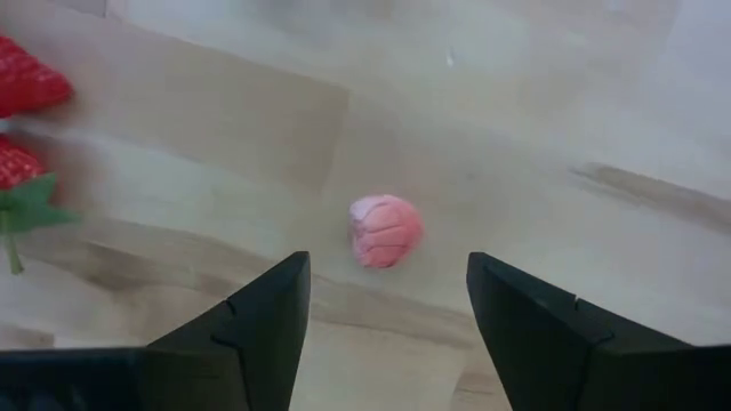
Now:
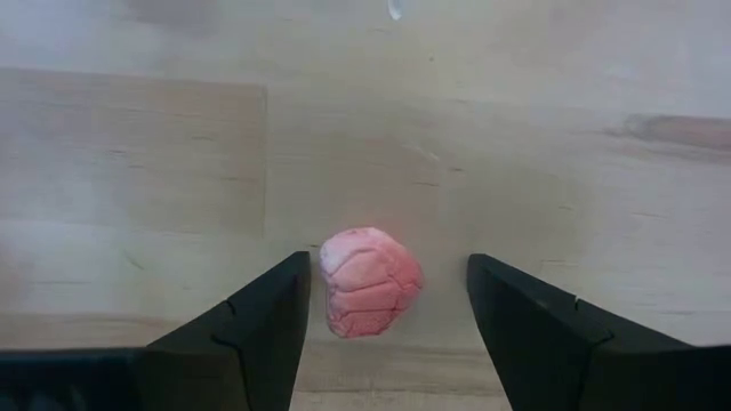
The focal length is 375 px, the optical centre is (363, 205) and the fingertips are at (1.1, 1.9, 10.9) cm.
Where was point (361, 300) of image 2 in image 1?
[382, 238]
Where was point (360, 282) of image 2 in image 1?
[381, 224]
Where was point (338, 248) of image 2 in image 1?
[366, 202]
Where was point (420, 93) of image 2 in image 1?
[454, 118]
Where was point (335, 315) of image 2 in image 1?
[362, 250]
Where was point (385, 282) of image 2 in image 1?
[398, 225]
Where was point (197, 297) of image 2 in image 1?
[260, 233]
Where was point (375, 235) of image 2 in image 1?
[393, 199]
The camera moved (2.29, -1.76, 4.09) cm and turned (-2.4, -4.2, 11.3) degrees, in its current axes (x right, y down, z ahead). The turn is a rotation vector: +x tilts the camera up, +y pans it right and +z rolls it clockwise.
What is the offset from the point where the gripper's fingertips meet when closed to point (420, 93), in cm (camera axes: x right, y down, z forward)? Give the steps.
Match in image 1: (454, 118)
Lens distortion: small
With the camera's turn undone = (454, 118) rotated by (2.4, 4.2, -11.3) degrees = (464, 80)
Disparity in x = 464 - 420 = 44 px
Pixels from centre = 464 - 363 = 101 px
Depth = (focal length * move right - pixels from centre * move ahead) / disparity = (375 * 2.29 - 101 * 4.09) / 44 = (858.75 - 413.09) / 44 = 445.66 / 44 = 10.1 cm
Right of the camera = (x - centre x) * depth / focal length = (420 - 363) * 10.1 / 375 = 1.5 cm
Down from the camera = (y - centre y) * depth / focal length = (93 - 205) * 10.1 / 375 = -3.0 cm
Offset = (right, down, depth) - fingertips = (1.5, -3.0, 10.1) - (1.1, 1.9, 10.9) = (0.4, -4.9, -0.8) cm
Would the fingertips close on that exact spot? no
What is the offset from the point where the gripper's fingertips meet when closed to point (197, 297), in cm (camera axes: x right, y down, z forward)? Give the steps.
Match in image 1: (260, 233)
Lens distortion: small
With the camera's turn undone = (260, 233) rotated by (2.4, 4.2, -11.3) degrees = (295, 234)
Disparity in x = 295 - 197 = 98 px
Pixels from centre = 295 - 363 = -68 px
Depth = (focal length * move right - pixels from centre * move ahead) / disparity = (375 * 2.29 - (-68) * 4.09) / 98 = (858.75 - (-278.12)) / 98 = 1136.87 / 98 = 11.6 cm
Right of the camera = (x - centre x) * depth / focal length = (197 - 363) * 11.6 / 375 = -5.1 cm
Down from the camera = (y - centre y) * depth / focal length = (297 - 205) * 11.6 / 375 = 2.8 cm
Offset = (right, down, depth) - fingertips = (-5.1, 2.8, 11.6) - (1.1, 1.9, 10.9) = (-6.2, 0.9, 0.7) cm
Would the fingertips close on that exact spot? no
